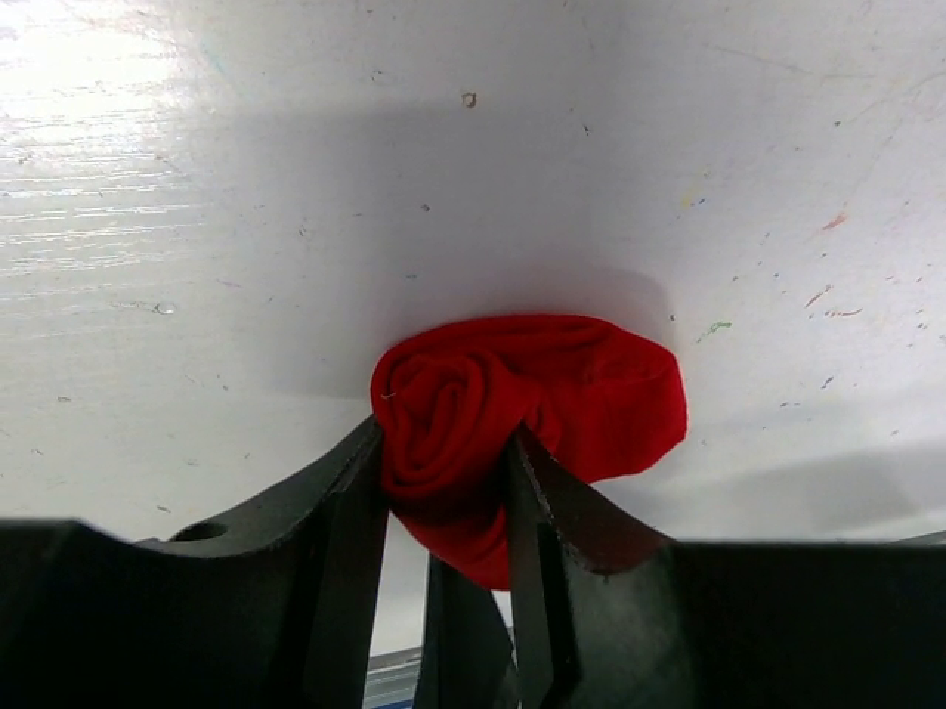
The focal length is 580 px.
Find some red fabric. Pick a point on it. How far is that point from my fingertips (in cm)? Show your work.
Where the fingertips would meet: at (447, 427), depth ≈ 14.9 cm
Red fabric: at (596, 387), depth ≈ 15.6 cm
Forward = object depth − fingertip depth = 15.6 − 14.9 = 0.7 cm
Right of the fingertips ≈ 4.0 cm
Down from the fingertips ≈ -1.0 cm
Straight-line distance = √(forward² + right² + down²) = √(0.7² + 4.0² + (-1.0)²) = 4.2 cm
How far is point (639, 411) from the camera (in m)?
0.16
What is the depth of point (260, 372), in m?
0.14
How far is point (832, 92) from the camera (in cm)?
11.9
